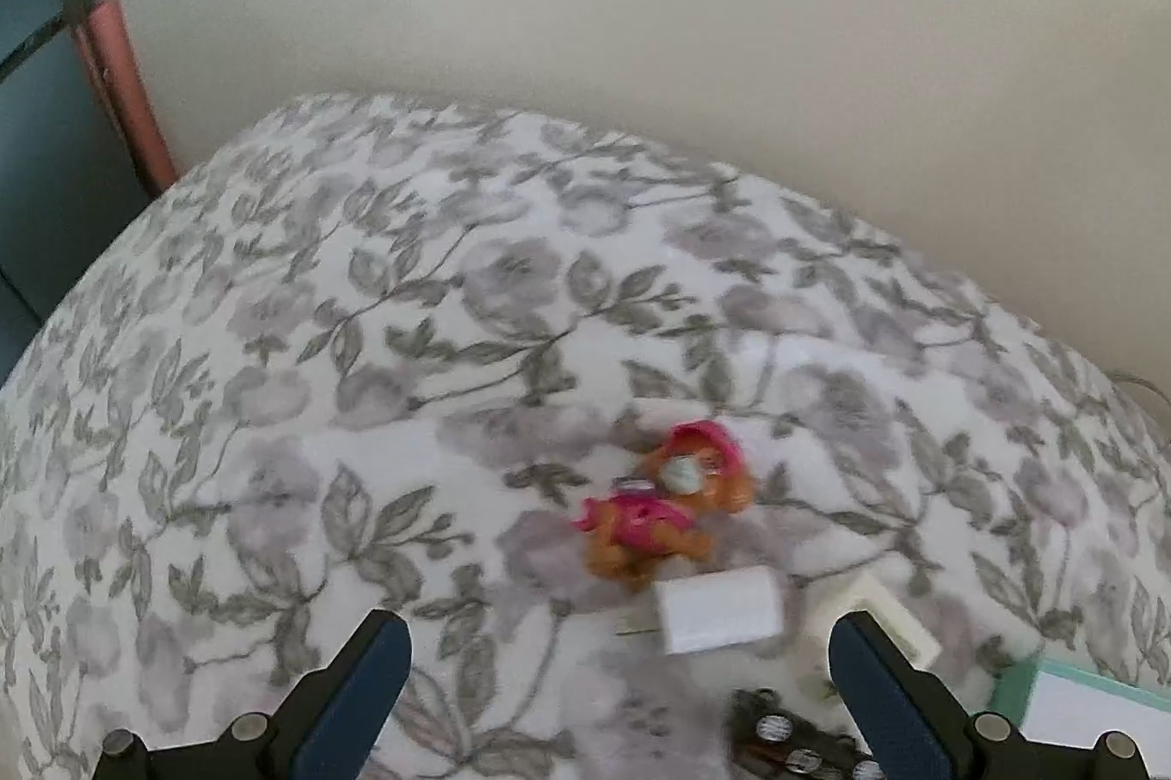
Question: Measured side to side, is the white block at column 711, row 609 larger than 5 centimetres? Yes or no?
Answer: No

Question: Which is nearest the camera out of the black toy car and the pink-and-orange toy pup?
Answer: black toy car

